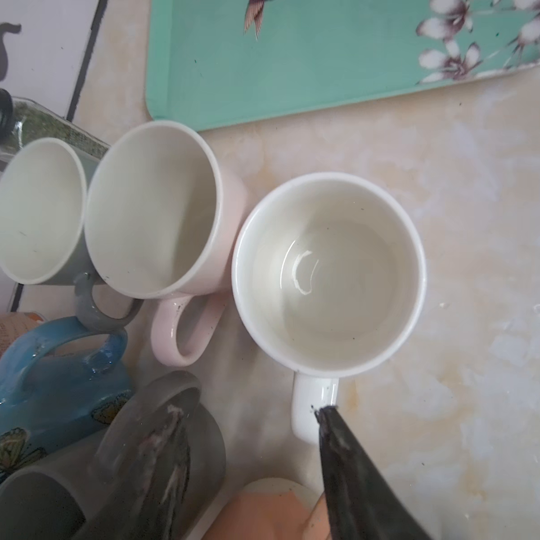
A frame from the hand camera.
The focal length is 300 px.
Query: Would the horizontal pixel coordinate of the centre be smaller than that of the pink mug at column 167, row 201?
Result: no
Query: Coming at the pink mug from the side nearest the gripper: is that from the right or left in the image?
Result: right
